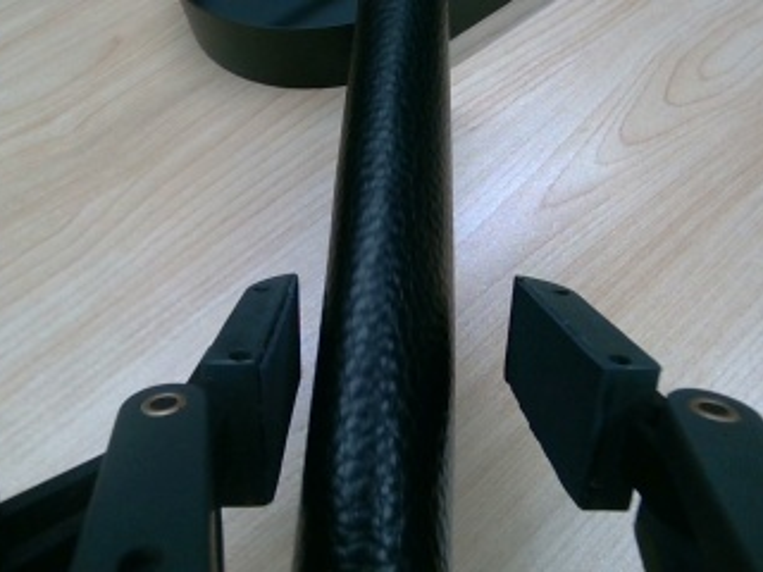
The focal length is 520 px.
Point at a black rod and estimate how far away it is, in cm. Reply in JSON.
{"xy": [375, 480], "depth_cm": 7.3}
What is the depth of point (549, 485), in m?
0.15
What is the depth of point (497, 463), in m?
0.15
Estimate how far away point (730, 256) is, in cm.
17.7
